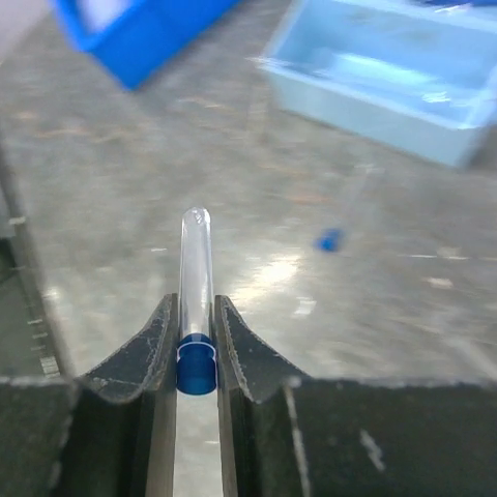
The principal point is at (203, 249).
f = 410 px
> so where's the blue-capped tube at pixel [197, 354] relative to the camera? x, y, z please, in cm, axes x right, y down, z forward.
(-0.2, 3.2, 12.3)
